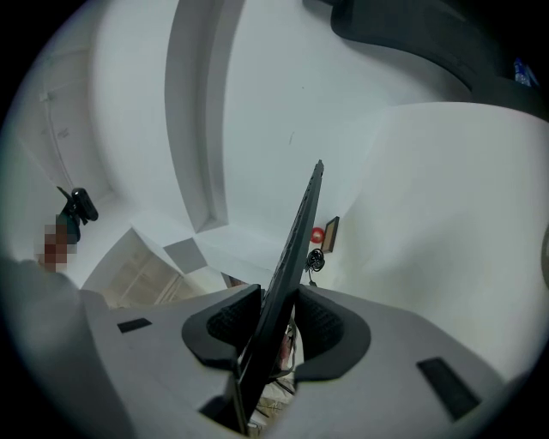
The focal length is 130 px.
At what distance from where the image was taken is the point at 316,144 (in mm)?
382

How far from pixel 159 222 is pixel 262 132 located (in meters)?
0.866

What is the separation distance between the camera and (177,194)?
653mm

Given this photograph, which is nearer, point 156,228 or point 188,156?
point 188,156

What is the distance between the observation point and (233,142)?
435 millimetres

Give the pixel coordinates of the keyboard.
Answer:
(296, 249)

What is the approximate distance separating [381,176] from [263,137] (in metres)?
0.396

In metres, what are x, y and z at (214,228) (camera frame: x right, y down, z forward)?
(-0.405, 0.063, 0.805)

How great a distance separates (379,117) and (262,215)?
0.605 metres

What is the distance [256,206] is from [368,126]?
1.763 ft

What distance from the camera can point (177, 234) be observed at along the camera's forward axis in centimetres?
75.1

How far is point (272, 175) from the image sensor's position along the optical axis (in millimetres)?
492

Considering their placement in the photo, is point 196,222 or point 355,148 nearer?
point 355,148

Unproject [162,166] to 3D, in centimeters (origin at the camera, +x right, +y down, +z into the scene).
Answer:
(-57.2, -26.2, 50.3)

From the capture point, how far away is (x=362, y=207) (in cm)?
38.7

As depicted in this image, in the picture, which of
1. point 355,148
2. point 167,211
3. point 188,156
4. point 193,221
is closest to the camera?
point 355,148

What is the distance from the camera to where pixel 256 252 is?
0.773m

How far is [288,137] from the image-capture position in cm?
38.9
